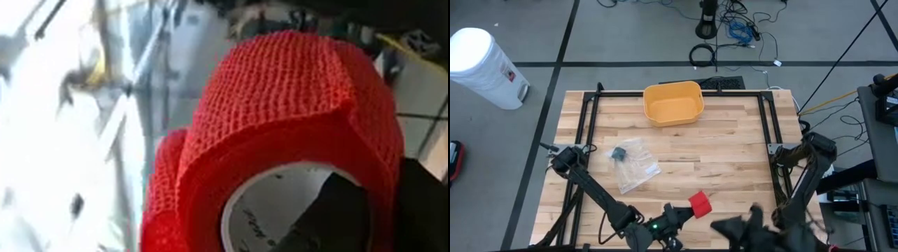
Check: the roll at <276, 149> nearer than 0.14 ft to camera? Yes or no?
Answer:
No.
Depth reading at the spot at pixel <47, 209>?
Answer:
14.3 ft.
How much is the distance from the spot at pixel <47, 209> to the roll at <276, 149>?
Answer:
14.9 ft.
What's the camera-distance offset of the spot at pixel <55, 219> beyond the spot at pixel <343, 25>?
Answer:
12.7 ft.
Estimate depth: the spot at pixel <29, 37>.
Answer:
12.6 ft.
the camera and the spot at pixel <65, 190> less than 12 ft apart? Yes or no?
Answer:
No.
